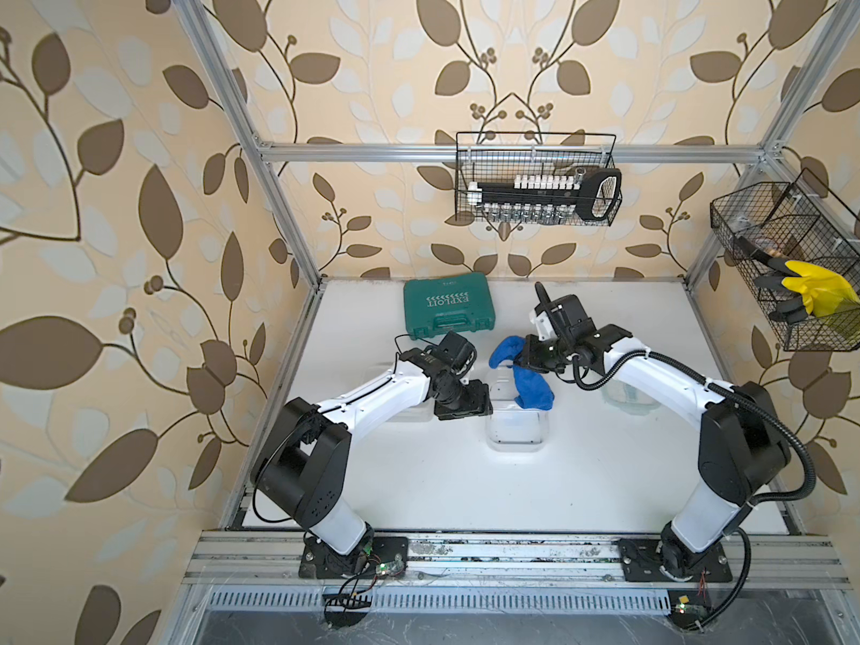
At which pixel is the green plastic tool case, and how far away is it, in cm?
(454, 303), 110.2 cm
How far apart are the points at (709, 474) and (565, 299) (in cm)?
33.8
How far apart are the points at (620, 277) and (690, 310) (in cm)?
22.6
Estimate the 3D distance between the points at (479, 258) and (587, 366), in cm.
64.2
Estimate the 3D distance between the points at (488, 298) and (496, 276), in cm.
16.1
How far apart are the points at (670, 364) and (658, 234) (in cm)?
69.8
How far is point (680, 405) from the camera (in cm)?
52.9
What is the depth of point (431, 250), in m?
1.186
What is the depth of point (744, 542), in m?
0.692
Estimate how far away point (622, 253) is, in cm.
118.7
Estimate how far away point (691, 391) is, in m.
0.513
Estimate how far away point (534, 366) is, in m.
0.781
